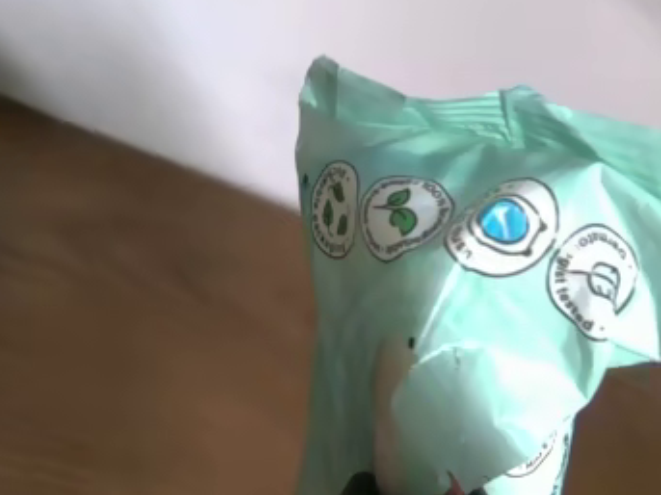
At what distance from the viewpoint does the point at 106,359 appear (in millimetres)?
491

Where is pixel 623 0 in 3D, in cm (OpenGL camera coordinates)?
(21.1, 17.8, -43.7)

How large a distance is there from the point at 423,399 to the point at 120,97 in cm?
51.5

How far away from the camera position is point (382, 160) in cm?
10.4

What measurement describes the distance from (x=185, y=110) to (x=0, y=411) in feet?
0.88

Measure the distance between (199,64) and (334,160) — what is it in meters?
0.42

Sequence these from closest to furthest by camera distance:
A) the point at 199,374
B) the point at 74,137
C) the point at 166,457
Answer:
the point at 166,457 → the point at 199,374 → the point at 74,137

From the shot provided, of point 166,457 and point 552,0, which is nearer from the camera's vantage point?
point 552,0

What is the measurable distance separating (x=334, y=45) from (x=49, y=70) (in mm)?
223

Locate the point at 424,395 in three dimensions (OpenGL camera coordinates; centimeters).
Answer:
(1.2, -1.9, -7.7)

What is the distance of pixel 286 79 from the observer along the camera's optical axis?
1.683 ft

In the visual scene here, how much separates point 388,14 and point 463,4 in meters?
0.05

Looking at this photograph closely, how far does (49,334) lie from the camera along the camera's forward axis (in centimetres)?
48.3

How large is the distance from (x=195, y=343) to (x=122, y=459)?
4.17 inches

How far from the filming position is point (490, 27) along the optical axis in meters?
0.46

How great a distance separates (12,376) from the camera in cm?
45.9

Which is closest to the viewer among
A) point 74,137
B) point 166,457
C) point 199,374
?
point 166,457

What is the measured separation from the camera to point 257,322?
56.0cm

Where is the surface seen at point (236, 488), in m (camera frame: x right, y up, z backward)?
(-0.072, -0.186, -0.484)

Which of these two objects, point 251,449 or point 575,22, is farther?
point 251,449

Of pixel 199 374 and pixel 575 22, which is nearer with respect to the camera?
pixel 575 22

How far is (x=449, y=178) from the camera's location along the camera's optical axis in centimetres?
9.9

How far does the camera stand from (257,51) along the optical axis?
1.607 feet
